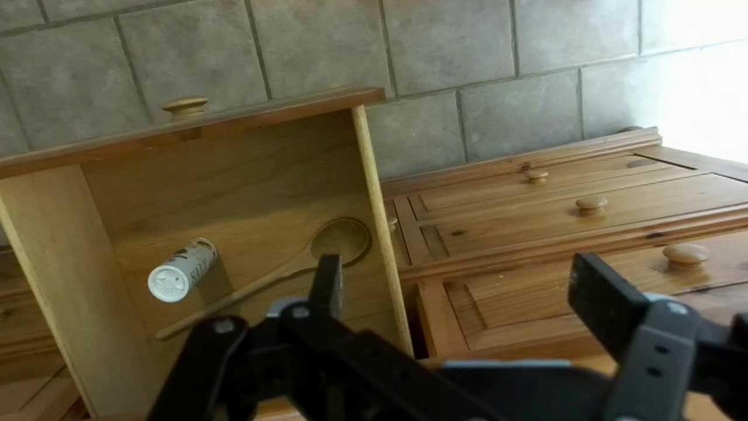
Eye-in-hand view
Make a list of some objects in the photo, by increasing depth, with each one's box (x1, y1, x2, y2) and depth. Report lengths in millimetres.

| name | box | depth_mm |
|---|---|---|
| white cylindrical shaker | [147, 238, 218, 302] | 419 |
| open wooden drawer | [419, 232, 748, 359] | 463 |
| open wooden drawer | [0, 88, 412, 416] | 485 |
| wooden spoon | [155, 218, 372, 340] | 524 |
| wooden cabinet | [382, 129, 748, 374] | 627 |

